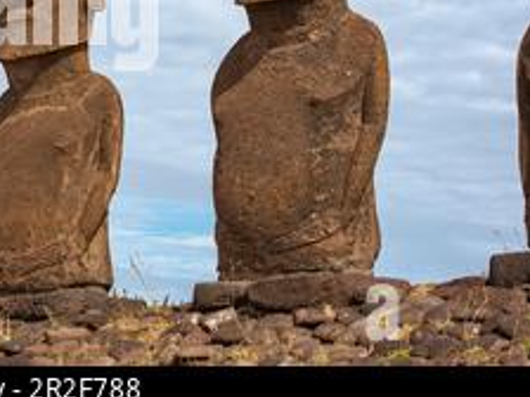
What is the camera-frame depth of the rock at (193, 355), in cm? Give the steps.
Opposite edges: (173, 355), (215, 355)
Physical span across the view ~ 22.8 cm
Span in pixels = 215 - 173 = 42 px
Focal length ~ 1710 px
Distance from the camera = focal length * physical span / span in pixels = 1710 * 22.8 / 42 = 928.3 cm
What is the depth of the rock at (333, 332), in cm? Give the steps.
Opposite edges: (314, 332), (348, 332)
Physical span across the view ~ 18.6 cm
Span in pixels = 348 - 314 = 34 px
Distance from the camera = focal length * physical span / span in pixels = 1710 * 18.6 / 34 = 935.5 cm
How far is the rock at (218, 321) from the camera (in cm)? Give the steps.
Opposite edges: (202, 327), (236, 310)
Physical span across the view ~ 22.2 cm
Span in pixels = sqrt((236 - 202)**2 + (327 - 310)**2) = 38 px
Distance from the camera = focal length * physical span / span in pixels = 1710 * 22.2 / 38 = 999.0 cm
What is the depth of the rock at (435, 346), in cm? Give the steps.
Opposite edges: (411, 343), (460, 347)
Physical span across the view ~ 24.9 cm
Span in pixels = sqrt((460 - 411)**2 + (347 - 343)**2) = 49 px
Distance from the camera = focal length * physical span / span in pixels = 1710 * 24.9 / 49 = 869.0 cm
